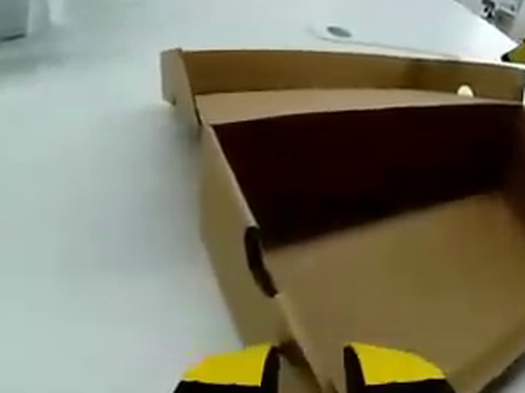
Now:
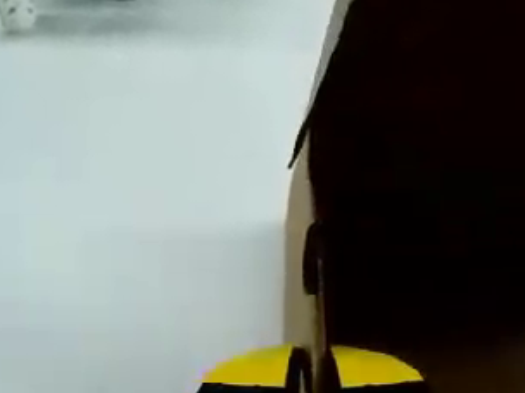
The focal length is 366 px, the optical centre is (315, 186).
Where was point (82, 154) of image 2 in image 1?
[11, 190]
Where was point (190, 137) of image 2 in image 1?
[111, 152]
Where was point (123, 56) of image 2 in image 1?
[27, 91]
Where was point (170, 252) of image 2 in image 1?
[121, 260]
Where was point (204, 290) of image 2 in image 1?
[164, 286]
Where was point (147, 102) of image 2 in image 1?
[61, 130]
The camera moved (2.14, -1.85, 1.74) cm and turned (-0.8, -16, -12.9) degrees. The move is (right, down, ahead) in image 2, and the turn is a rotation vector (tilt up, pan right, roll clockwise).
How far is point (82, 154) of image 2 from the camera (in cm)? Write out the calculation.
Same point in image 1: (11, 190)
Lens distortion: too large to triangulate
Depth ≈ 23.5 cm
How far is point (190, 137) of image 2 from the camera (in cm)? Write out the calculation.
Same point in image 1: (111, 152)
Lens distortion: too large to triangulate
Depth ≈ 26.6 cm
